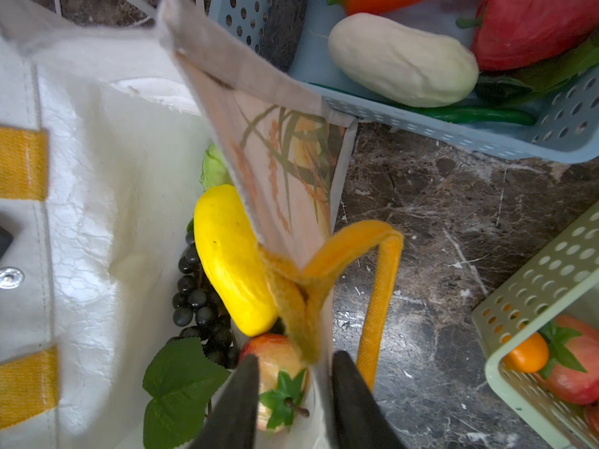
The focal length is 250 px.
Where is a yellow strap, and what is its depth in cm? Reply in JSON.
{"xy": [20, 385], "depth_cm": 16.5}
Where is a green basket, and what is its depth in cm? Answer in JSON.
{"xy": [569, 273], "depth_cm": 16.6}
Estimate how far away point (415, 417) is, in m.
0.28
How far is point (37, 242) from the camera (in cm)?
15.7
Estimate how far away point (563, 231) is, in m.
0.21
